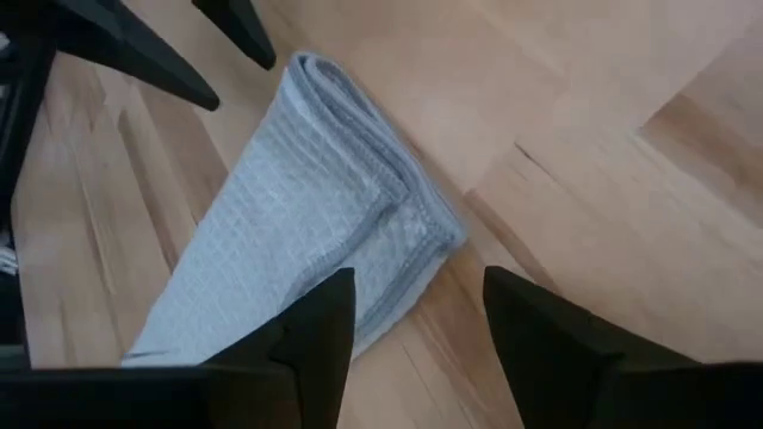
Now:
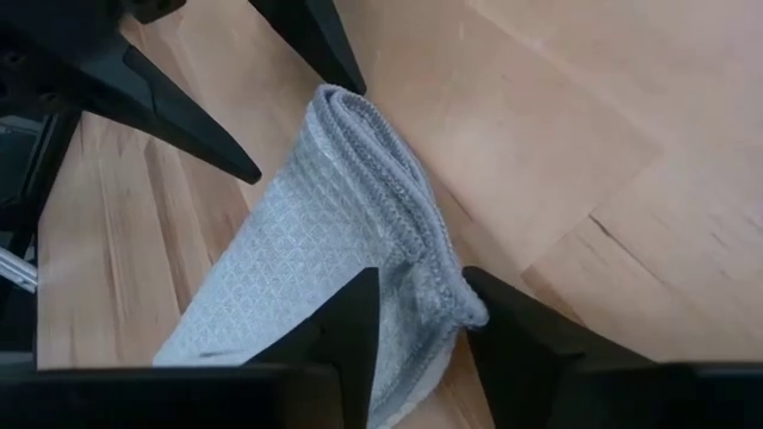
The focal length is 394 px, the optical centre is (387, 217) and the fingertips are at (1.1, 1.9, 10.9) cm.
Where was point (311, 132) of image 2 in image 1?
[289, 97]
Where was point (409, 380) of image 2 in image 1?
[391, 300]
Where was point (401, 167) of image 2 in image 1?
[378, 125]
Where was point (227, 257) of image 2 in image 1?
[212, 214]
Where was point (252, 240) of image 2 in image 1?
[234, 197]
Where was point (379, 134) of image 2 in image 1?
[350, 96]
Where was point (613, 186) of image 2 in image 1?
[531, 119]
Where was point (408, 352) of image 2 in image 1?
[393, 275]
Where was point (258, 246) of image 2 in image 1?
[241, 202]
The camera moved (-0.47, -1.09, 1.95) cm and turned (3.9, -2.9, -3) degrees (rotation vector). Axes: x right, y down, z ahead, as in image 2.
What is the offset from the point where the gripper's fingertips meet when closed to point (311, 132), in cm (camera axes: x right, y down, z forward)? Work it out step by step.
Same point in image 1: (289, 97)
Lens distortion: small, but the shift is too small to rely on once the turn is undone
Depth by eye ≈ 13.4 cm
Right of the camera = (x − centre x) × depth ÷ focal length = (311 − 387) × 13.4 ÷ 394 = -2.6 cm
Down from the camera = (y − centre y) × depth ÷ focal length = (132 − 217) × 13.4 ÷ 394 = -2.9 cm
From the fingertips = (right, down, depth) − fingertips = (-2.6, -2.9, 13.4) − (1.1, 1.9, 10.9) = (-3.7, -4.8, 2.5) cm
Between the fingers? no
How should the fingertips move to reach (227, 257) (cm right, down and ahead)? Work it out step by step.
Same point in image 1: (212, 214)
Lens distortion: small
Without the rotation = (212, 214) rotated by (-3.9, 2.9, 3) degrees = (235, 232)
Shift in y = 232 − 257 = -25 px
Pixels from centre = 232 − 217 = 15 px
Depth = (focal length × move down − pixels from centre × move ahead) ÷ shift = (394 × (-1.09) − 15 × 1.95) ÷ (-25) = (-429.46 − 29.25) ÷ (-25) = -458.71 ÷ (-25) = 18.3 cm
Right of the camera = (x − centre x) × depth ÷ focal length = (227 − 387) × 18.3 ÷ 394 = -7.4 cm
Down from the camera = (y − centre y) × depth ÷ focal length = (257 − 217) × 18.3 ÷ 394 = 1.9 cm
From the fingertips = (right, down, depth) − fingertips = (-7.4, 1.9, 18.3) − (1.1, 1.9, 10.9) = (-8.5, 0.0, 7.4) cm
Between the fingers? no
